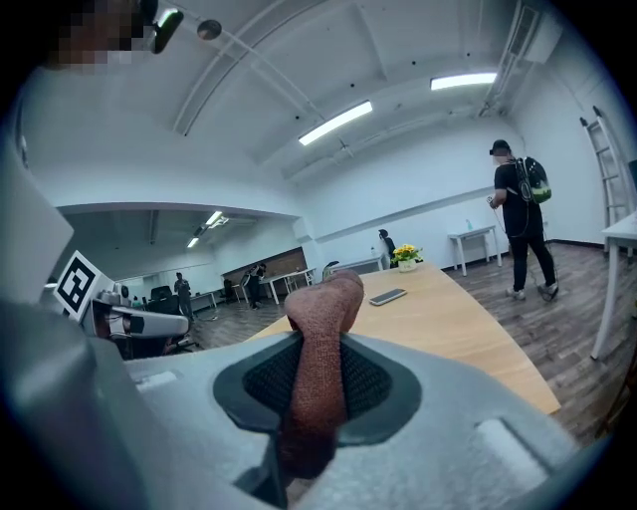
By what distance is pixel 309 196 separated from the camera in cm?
373.7

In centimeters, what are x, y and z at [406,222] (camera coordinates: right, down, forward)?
(179.5, -72.1, 286.6)

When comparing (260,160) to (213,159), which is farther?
(260,160)

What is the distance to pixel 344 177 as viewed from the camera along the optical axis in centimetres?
324.1

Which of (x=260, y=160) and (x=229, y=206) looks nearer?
(x=229, y=206)

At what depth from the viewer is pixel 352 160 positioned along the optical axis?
3.079 m

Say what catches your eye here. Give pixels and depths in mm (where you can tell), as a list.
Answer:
- brown cloth (320, 339)
- phone (387, 298): 569 mm

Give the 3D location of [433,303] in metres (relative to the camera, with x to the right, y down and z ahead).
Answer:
(0.375, 0.155, 0.421)

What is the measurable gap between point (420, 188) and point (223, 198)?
358.7cm

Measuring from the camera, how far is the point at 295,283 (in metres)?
4.286

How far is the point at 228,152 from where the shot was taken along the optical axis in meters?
2.121

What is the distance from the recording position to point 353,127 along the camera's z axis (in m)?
2.399

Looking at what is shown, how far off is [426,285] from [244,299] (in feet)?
20.637

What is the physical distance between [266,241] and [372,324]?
187.12 inches

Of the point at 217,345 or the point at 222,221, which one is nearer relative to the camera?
the point at 217,345

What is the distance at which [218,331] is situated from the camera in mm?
2681

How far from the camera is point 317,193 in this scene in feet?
11.898

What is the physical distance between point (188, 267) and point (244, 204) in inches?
187.71
